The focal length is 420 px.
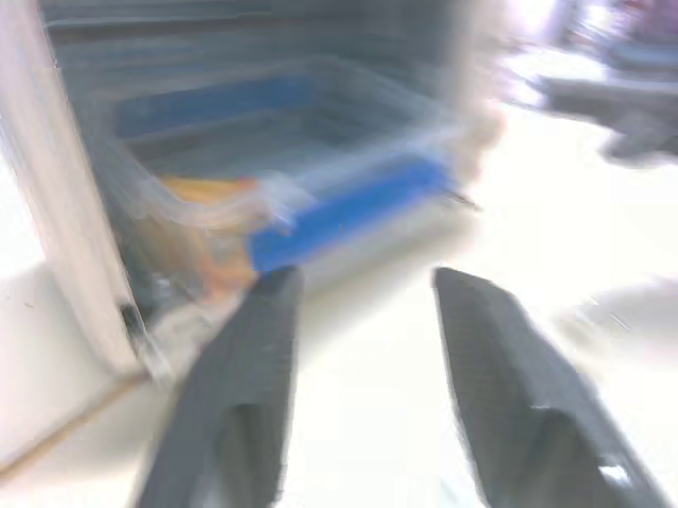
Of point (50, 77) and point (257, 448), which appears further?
point (50, 77)

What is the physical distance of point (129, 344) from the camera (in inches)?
7.72

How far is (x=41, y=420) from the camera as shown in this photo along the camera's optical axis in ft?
0.59

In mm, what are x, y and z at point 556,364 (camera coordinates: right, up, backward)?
(33, -17, -64)

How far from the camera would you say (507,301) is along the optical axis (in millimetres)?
76

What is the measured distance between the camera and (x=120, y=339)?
0.19 metres

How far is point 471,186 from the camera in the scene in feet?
1.19

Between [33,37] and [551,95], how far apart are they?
255 millimetres

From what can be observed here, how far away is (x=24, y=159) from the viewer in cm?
14.7

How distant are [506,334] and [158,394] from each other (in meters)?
0.17

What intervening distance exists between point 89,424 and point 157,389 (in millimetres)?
29

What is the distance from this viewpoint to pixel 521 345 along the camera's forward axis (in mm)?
66

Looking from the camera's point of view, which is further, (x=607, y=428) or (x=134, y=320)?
(x=134, y=320)

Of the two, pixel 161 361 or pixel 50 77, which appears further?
pixel 161 361

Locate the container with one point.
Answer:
(315,198)

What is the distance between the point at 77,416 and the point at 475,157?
0.30 metres

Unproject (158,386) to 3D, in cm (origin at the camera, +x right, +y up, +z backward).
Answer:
(-8.2, -6.0, -18.9)

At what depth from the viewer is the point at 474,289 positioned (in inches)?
3.10
